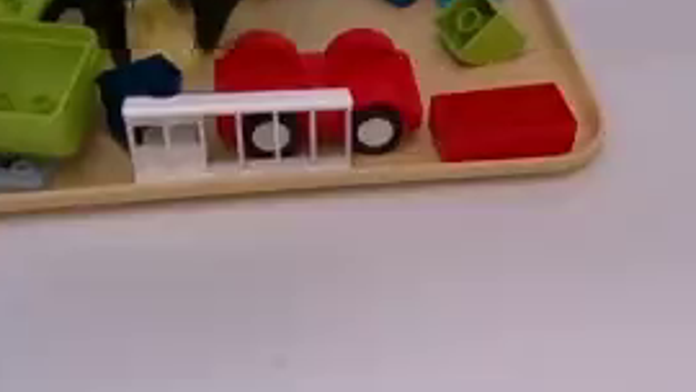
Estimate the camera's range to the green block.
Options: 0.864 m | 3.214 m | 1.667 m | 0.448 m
0.448 m
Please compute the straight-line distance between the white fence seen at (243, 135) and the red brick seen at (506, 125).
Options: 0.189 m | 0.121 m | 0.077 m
0.121 m
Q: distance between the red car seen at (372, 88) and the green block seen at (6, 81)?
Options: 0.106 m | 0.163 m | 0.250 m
0.163 m
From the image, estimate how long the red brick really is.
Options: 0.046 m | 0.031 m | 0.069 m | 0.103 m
0.069 m
